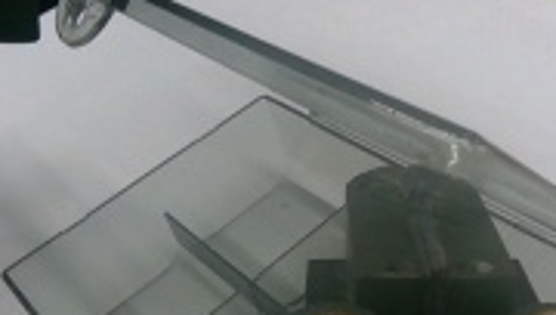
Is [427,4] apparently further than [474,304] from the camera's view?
Yes

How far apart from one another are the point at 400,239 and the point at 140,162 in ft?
0.91

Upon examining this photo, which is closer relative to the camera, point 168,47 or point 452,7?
point 452,7

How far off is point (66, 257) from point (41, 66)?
0.25 m

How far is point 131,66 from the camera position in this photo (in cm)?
43.6

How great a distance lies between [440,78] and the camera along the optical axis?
339mm

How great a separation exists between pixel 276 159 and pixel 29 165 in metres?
0.15

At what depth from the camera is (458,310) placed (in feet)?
0.26

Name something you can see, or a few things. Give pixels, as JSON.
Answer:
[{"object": "raised transparent lid", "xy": [322, 103]}]

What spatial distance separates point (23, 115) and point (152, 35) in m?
0.10

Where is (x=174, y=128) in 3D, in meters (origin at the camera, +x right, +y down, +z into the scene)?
(-0.054, -0.015, 0.370)

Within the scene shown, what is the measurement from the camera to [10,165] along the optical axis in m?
0.39

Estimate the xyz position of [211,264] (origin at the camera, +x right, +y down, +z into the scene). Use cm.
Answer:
(-2.5, 4.1, 25.8)

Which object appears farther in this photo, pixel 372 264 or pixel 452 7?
pixel 452 7

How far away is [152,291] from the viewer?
27.8cm

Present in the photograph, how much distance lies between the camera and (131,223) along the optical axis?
0.872ft

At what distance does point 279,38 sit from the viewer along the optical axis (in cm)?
41.3

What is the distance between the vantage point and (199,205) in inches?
11.16
